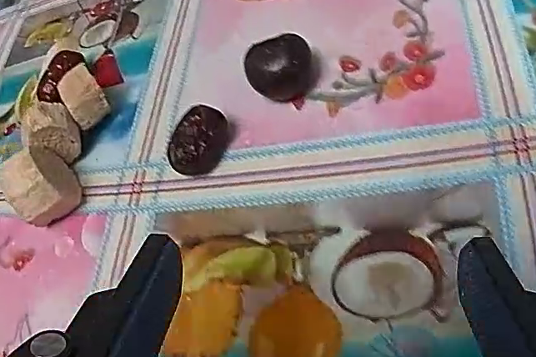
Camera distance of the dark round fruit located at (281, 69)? I'd say 19.2cm.
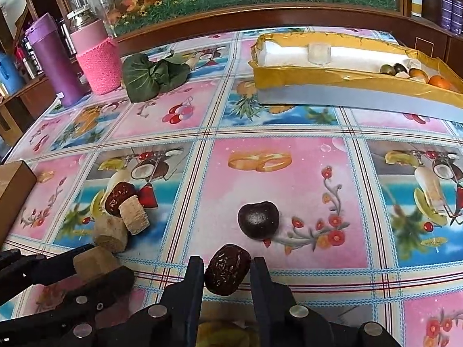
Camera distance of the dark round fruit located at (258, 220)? I'd say 15.5cm.
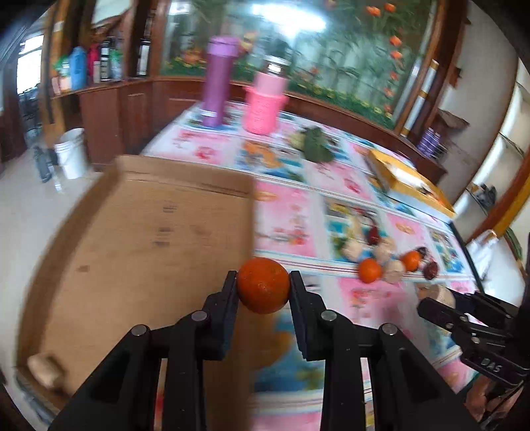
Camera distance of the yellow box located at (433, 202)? I'd say 37.8cm.
